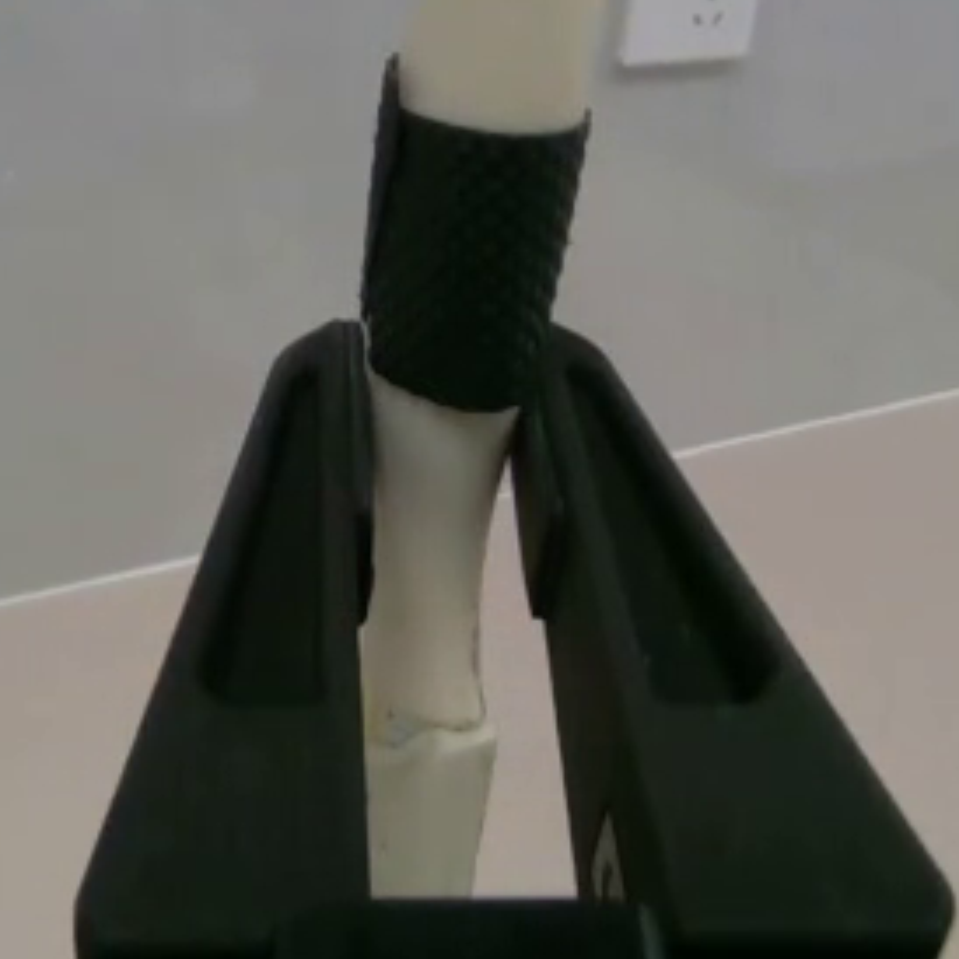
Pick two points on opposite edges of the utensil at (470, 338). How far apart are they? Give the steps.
Actual size ~ 1.6 cm
Endpoints: (366, 323), (536, 348)
Size in pixels = sqrt((536 - 366)**2 + (348 - 323)**2) = 172 px
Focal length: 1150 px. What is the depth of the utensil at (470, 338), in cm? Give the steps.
Distance = focal length * actual size / size in pixels = 1150 * 1.6 / 172 = 10.7 cm
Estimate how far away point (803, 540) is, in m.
0.546
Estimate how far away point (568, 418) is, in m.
0.103
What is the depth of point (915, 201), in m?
0.575
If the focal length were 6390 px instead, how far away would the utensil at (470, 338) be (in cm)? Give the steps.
Distance = focal length * actual size / size in pixels = 6390 * 1.6 / 172 = 59.4 cm
